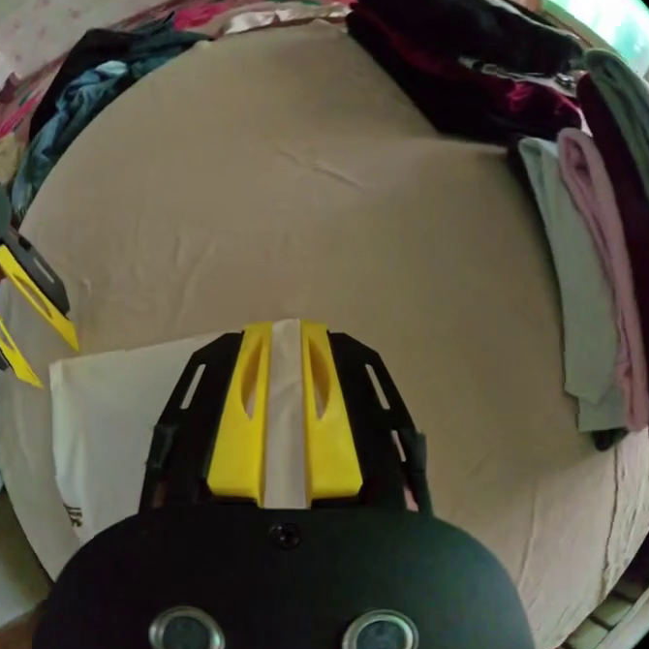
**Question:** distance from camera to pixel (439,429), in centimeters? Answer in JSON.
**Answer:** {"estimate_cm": 26.1}

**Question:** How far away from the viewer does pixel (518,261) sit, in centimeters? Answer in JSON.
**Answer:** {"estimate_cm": 30.5}

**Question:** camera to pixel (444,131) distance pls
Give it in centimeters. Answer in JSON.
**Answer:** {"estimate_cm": 34.1}

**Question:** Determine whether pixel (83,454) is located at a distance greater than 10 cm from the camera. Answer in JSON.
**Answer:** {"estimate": true}

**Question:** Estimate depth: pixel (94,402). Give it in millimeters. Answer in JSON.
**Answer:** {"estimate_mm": 244}

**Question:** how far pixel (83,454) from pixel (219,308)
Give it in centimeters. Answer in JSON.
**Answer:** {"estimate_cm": 27.1}

